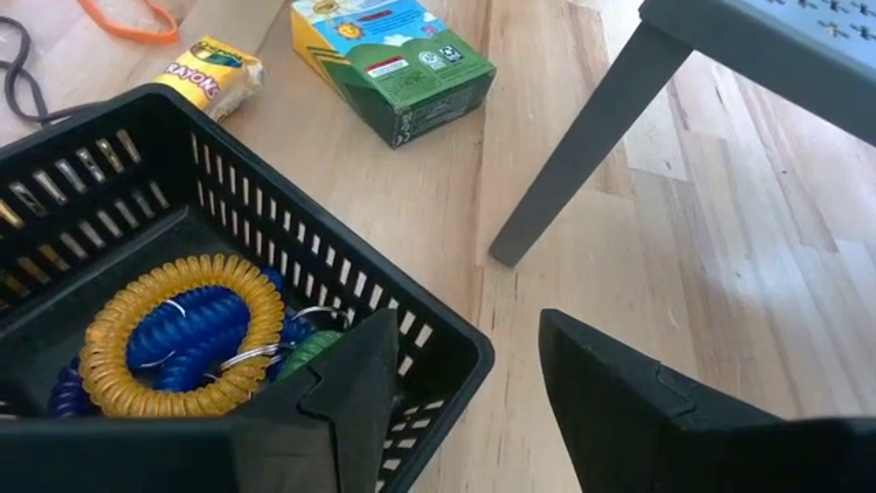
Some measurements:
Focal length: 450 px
Say how far the tool tip is from the basket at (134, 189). I need it in cm.
Answer: 14.7 cm.
